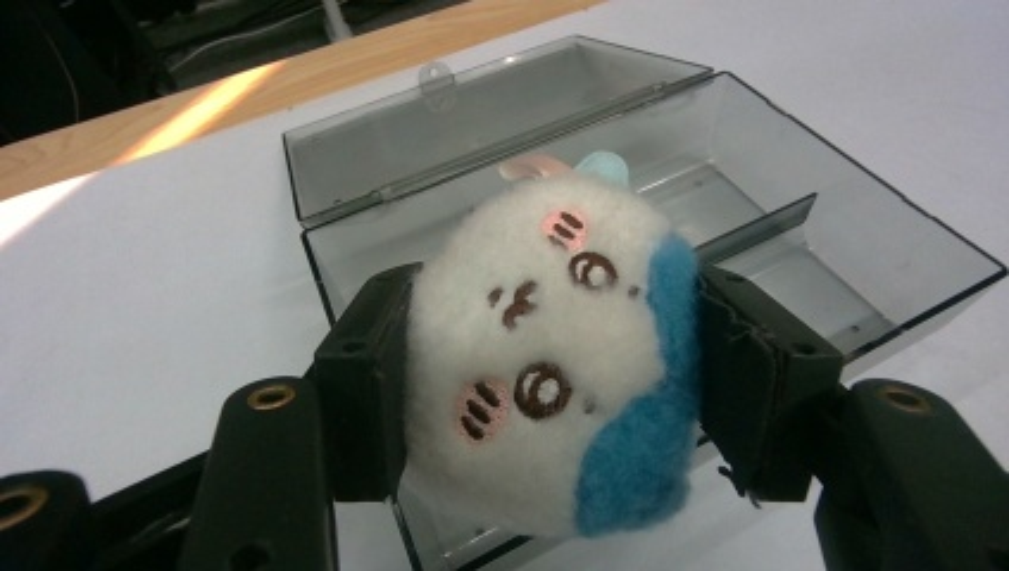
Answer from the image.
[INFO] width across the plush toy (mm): 44
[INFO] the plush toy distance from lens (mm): 71
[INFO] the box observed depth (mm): 198
